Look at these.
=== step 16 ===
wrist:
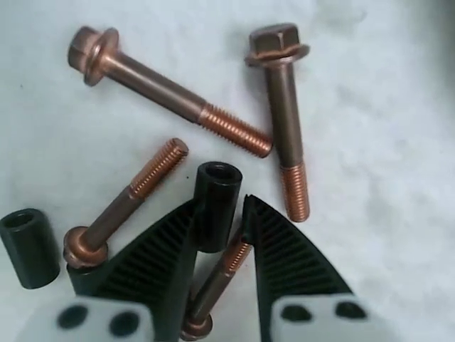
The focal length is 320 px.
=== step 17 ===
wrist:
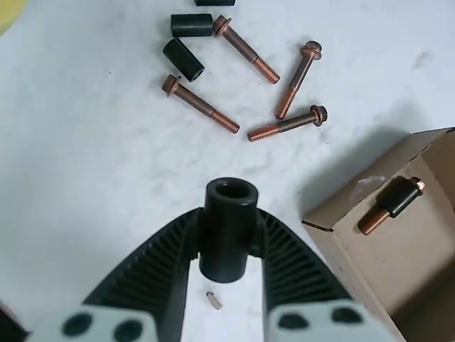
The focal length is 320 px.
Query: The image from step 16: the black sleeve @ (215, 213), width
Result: 0.014 meters
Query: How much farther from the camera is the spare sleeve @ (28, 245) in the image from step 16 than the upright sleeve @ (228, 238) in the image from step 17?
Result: 0.032 meters
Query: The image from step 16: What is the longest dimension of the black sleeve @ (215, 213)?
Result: 0.037 meters
